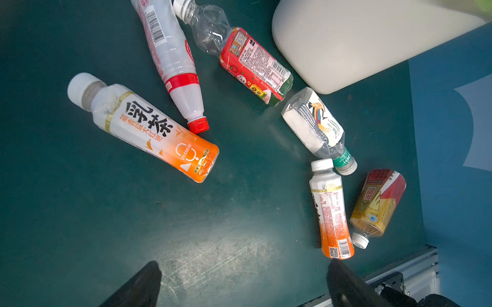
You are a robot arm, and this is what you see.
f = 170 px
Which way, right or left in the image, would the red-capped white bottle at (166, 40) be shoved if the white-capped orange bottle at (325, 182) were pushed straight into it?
left
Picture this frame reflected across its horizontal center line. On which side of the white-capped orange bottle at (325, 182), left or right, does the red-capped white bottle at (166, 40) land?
left
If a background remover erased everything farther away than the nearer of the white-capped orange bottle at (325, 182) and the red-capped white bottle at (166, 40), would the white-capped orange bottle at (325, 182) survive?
no
